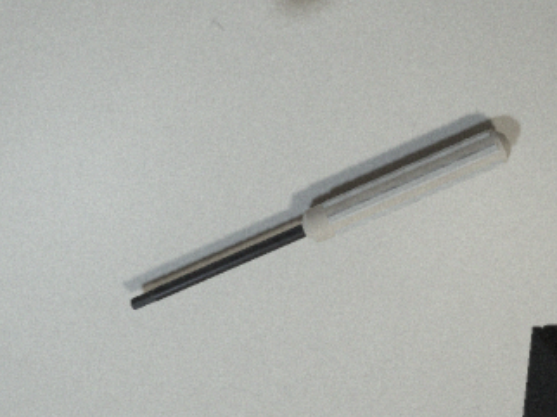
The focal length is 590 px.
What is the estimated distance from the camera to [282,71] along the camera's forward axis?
202 mm

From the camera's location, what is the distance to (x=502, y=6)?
0.19 metres

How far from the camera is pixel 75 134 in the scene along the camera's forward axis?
0.21 metres

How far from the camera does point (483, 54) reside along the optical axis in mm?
199

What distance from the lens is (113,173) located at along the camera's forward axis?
8.59 inches

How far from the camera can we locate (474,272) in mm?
234

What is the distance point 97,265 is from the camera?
234 mm

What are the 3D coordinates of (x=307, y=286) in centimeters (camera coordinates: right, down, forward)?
(1.1, 2.9, 23.7)

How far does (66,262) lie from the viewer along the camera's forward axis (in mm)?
233
